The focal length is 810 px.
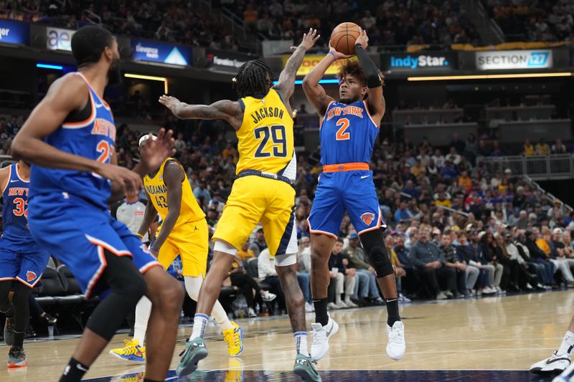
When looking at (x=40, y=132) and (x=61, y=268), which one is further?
(x=61, y=268)

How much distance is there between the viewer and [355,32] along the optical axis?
6.73 metres

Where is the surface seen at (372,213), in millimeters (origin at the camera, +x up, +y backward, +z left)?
(-173, -6293, -661)

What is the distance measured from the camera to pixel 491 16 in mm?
32906

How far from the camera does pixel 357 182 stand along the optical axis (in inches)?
249

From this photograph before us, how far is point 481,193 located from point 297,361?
1955cm

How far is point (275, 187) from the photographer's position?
5754mm

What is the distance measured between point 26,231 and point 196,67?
1974 centimetres

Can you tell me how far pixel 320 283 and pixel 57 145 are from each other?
311cm

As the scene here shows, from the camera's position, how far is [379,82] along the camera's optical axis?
6273 mm

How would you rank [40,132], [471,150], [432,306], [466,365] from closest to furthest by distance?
[40,132]
[466,365]
[432,306]
[471,150]

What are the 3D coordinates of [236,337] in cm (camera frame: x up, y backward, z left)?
(-127, -702, 44)

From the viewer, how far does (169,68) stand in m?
27.6

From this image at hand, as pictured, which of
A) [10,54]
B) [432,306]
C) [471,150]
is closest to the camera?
[432,306]

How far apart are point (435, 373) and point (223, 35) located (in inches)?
982

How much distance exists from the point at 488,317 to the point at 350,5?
2472 cm

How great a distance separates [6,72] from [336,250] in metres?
16.4

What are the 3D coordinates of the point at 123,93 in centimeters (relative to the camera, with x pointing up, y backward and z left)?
(356, -2953, 595)

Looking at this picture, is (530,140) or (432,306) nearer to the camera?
(432,306)

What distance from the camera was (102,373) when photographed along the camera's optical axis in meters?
6.41

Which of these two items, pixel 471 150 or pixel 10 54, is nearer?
pixel 10 54

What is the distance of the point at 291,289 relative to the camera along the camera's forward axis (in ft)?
18.9

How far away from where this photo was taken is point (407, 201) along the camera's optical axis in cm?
2138
